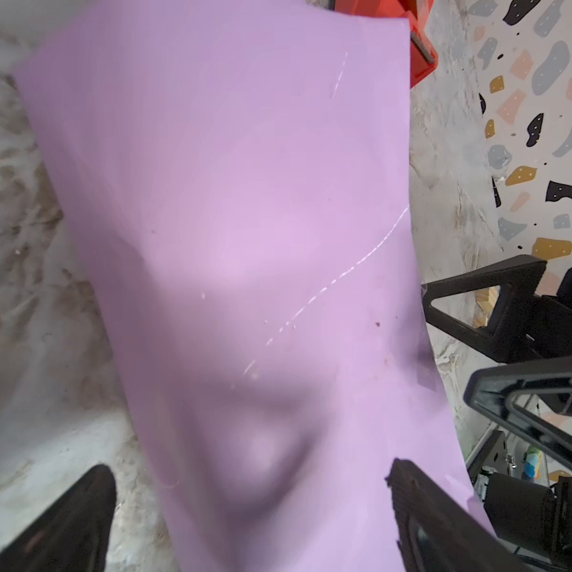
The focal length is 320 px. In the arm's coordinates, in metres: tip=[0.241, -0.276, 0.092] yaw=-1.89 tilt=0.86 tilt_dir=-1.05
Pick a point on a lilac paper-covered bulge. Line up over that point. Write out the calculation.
Lilac paper-covered bulge: at (219, 117)
Going straight down, the gripper lands at: (246, 485)
Gap right in the picture ≈ -0.018 m
Gap up in the picture ≈ 0.097 m
Picture right, in the arm's axes = (cos(yaw), sin(yaw)) = (cos(-1.89), sin(-1.89)) = (-0.314, -0.949)
Picture up, in the arm's axes = (-sin(yaw), cos(yaw)) = (0.949, -0.314)
Move = gap right × picture right + gap up × picture up = -0.018 × (-0.314, -0.949) + 0.097 × (0.949, -0.314) = (0.098, -0.013) m
Target = tip + move = (0.241, -0.276) + (0.098, -0.013) = (0.339, -0.289) m
Length of the move = √(0.098² + (-0.013)²) = 0.099 m
Lined up before moving (within 0.02 m)? 0.099 ≥ 0.02, so no
